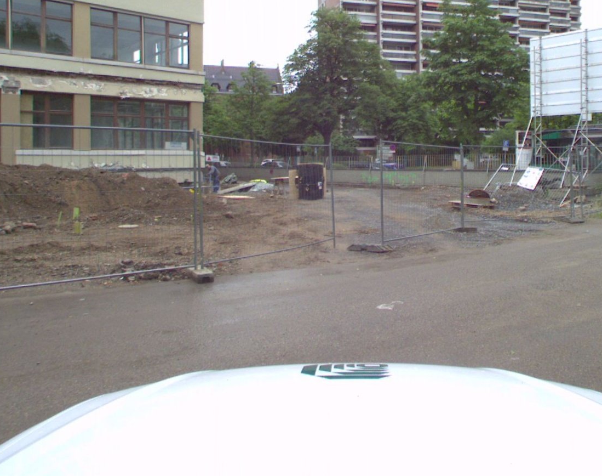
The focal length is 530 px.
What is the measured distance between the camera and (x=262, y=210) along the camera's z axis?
56.9 feet

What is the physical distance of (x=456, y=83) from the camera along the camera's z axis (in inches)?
1120

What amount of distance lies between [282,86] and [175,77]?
49.7ft

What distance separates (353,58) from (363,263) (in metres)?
31.5

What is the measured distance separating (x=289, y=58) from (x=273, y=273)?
3456 cm

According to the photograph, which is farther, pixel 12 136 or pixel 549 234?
pixel 12 136

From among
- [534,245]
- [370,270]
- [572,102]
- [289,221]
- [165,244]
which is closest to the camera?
[370,270]

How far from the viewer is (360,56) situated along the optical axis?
37444mm

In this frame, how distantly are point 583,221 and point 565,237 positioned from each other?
9.45 feet

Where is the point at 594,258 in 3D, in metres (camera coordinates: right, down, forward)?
(4.77, 0.32, 8.44)

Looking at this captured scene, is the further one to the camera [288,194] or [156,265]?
[288,194]

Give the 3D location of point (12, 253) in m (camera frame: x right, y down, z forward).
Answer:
(-4.81, 0.20, 9.41)

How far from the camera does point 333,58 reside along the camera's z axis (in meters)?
38.4

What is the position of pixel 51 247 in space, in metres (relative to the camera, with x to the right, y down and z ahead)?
(-4.38, 0.11, 9.84)

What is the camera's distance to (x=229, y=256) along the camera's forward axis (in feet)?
30.3

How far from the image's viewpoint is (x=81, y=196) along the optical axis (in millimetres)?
15024

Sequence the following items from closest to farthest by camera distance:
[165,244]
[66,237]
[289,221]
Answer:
[165,244] → [66,237] → [289,221]

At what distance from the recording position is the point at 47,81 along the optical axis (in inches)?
931

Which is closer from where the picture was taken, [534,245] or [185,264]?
[185,264]

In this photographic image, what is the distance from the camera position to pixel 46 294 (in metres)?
6.75

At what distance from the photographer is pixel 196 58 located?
91.4ft

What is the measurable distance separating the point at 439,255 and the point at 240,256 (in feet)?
11.1

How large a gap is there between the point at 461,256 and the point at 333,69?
31.2 meters
